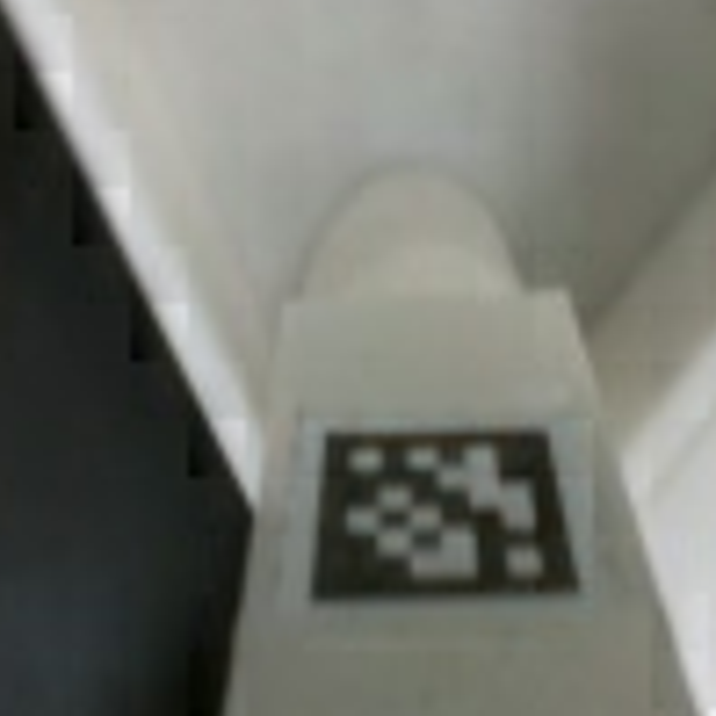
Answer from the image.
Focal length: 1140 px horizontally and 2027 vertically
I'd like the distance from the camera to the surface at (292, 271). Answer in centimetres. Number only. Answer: 15.3
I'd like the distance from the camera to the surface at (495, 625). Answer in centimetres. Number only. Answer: 7.3
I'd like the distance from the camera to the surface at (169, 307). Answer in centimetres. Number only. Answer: 12.6
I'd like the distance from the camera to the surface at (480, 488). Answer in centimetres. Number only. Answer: 8.4
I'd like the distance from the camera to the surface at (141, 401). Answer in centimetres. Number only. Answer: 15.8
